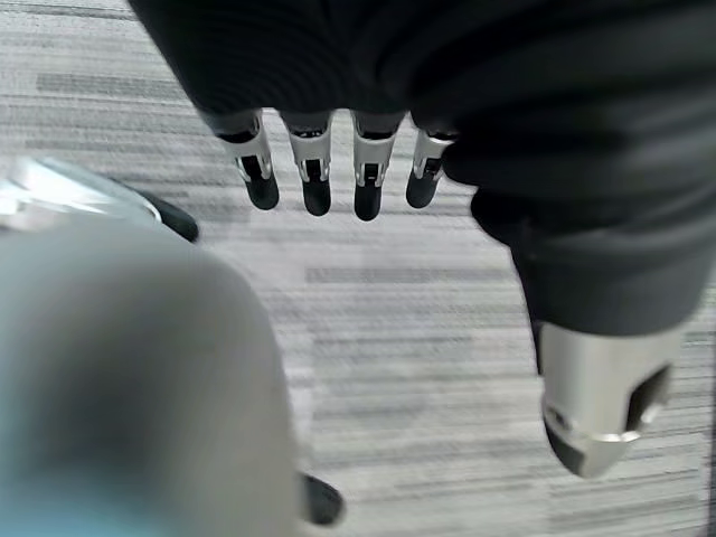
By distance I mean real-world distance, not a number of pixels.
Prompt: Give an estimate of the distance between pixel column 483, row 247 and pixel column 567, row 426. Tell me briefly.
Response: 0.600m

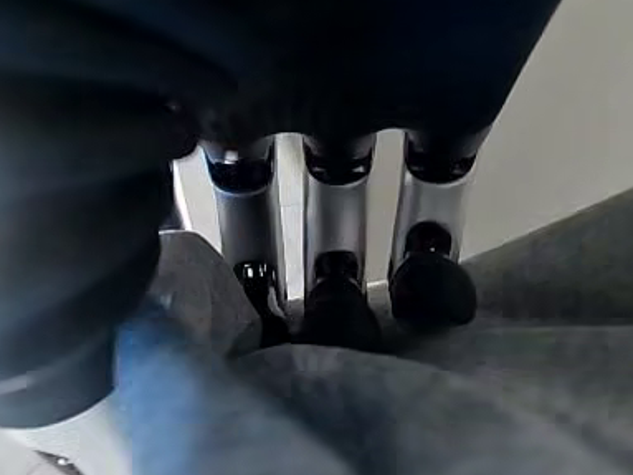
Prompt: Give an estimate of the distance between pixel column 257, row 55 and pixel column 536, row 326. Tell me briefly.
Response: 0.083m

